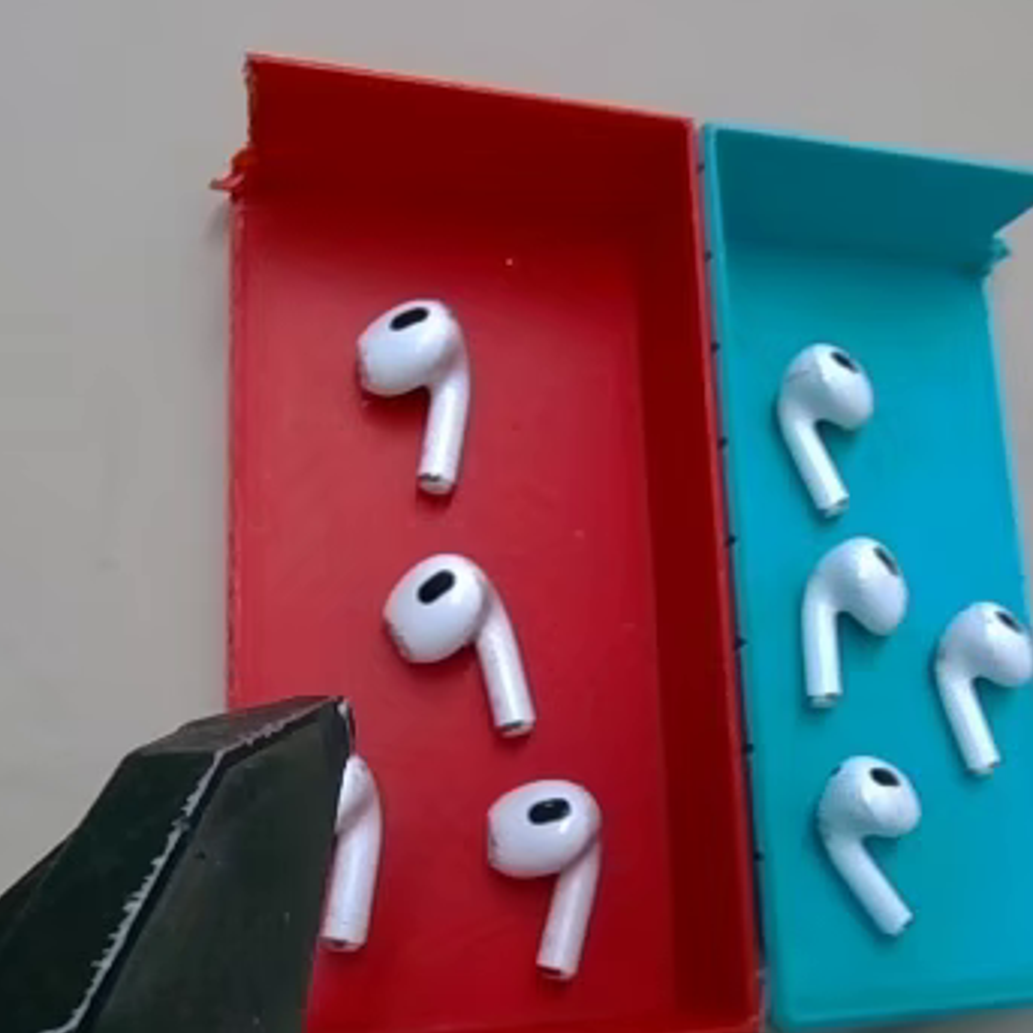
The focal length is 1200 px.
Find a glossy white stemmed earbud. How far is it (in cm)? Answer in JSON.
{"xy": [447, 609], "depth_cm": 18.4}
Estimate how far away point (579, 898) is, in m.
0.18
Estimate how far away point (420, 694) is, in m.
0.19
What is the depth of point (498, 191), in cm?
20.5
